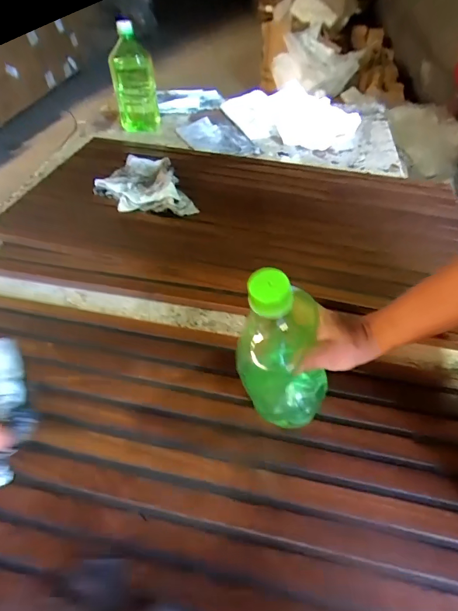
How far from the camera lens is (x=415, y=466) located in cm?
36.3

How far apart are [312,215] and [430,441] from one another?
0.398m

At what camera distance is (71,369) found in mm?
441

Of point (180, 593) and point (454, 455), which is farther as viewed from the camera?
point (454, 455)

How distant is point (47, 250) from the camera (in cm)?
57.6

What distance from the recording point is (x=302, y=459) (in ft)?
1.207

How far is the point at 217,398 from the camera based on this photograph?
0.413m

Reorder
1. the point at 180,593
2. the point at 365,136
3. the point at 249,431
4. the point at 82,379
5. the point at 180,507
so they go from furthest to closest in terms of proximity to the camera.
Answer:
the point at 365,136 > the point at 82,379 > the point at 249,431 > the point at 180,507 > the point at 180,593

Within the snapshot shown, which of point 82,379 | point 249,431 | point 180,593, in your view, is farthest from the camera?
point 82,379

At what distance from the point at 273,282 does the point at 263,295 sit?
13mm

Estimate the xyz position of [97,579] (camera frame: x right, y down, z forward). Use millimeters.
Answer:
(-109, 226, 299)

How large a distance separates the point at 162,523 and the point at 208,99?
3.537ft

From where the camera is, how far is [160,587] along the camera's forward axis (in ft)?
0.978

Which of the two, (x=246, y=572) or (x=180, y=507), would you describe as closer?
(x=246, y=572)

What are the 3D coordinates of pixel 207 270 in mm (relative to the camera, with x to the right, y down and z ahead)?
(-31, -52, 534)

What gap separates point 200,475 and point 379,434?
0.193 m

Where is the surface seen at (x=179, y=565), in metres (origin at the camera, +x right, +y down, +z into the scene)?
(-0.043, 0.222, 0.309)

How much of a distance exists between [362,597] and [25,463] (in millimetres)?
331

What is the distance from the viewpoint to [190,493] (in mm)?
348

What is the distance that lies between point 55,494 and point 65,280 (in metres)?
0.309

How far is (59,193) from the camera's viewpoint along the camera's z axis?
2.257 feet

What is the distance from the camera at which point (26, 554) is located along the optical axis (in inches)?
12.28

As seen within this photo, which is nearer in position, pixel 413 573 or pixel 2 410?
pixel 413 573
